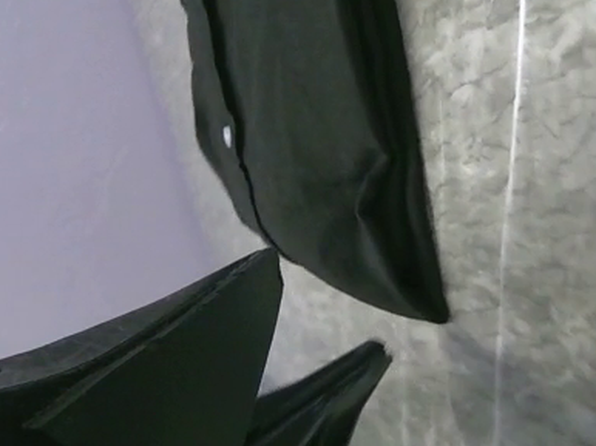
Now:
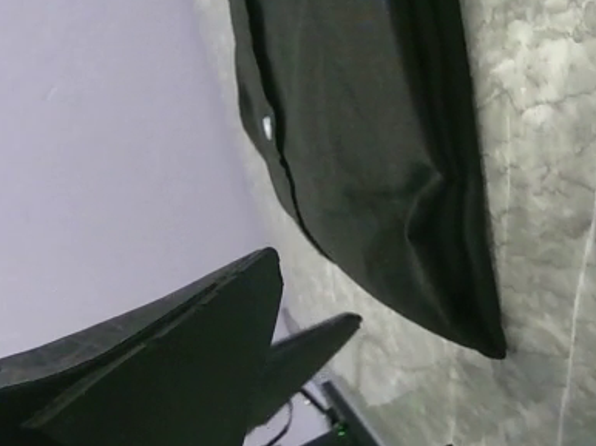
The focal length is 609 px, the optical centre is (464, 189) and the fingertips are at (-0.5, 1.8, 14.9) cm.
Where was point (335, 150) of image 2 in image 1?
[292, 147]
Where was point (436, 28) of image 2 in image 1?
[378, 29]
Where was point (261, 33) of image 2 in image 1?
[223, 48]
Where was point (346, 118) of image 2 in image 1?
[302, 117]
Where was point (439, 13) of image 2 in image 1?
[380, 17]
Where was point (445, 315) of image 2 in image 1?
[394, 288]
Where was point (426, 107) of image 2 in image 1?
[373, 95]
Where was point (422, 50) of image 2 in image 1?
[368, 46]
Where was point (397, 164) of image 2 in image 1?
[348, 152]
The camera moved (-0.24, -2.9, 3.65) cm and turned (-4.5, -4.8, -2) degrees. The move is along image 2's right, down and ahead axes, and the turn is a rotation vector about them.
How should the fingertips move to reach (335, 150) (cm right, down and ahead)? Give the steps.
Match in image 1: (292, 147)
Lens distortion: small
Without the rotation = (292, 147) rotated by (4.5, 4.8, 2) degrees = (347, 95)
Disparity in y = 95 − 150 = -55 px
Pixels from centre = 95 − 189 = -94 px
Depth = (focal length × move down − pixels from centre × move ahead) ÷ disparity = (609 × (-2.9) − (-94) × 3.65) ÷ (-55) = (-1766.1 − (-343.1)) ÷ (-55) = -1423 ÷ (-55) = 25.9 cm
Right of the camera = (x − centre x) × depth ÷ focal length = (335 − 464) × 25.9 ÷ 609 = -5.5 cm
Down from the camera = (y − centre y) × depth ÷ focal length = (150 − 189) × 25.9 ÷ 609 = -1.7 cm
Offset = (right, down, depth) − fingertips = (-5.5, -1.7, 25.9) − (-0.5, 1.8, 14.9) = (-5.0, -3.5, 11.0) cm
Is that point where the fingertips would close? no
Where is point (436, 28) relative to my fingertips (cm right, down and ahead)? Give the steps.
Match in image 1: (378, 29)
Lens distortion: small
Without the rotation = (378, 29) rotated by (4.5, 4.8, 2) degrees = (435, -24)
Disparity in y = -24 − 28 = -52 px
Pixels from centre = -24 − 189 = -213 px
Depth = (focal length × move down − pixels from centre × move ahead) ÷ disparity = (609 × (-2.9) − (-213) × 3.65) ÷ (-52) = (-1766.1 − (-777.45)) ÷ (-52) = -988.65 ÷ (-52) = 19.0 cm
Right of the camera = (x − centre x) × depth ÷ focal length = (436 − 464) × 19.0 ÷ 609 = -0.9 cm
Down from the camera = (y − centre y) × depth ÷ focal length = (28 − 189) × 19.0 ÷ 609 = -5.0 cm
Offset = (right, down, depth) − fingertips = (-0.9, -5.0, 19.0) − (-0.5, 1.8, 14.9) = (-0.4, -6.8, 4.1) cm
Is that point where the fingertips would close? no
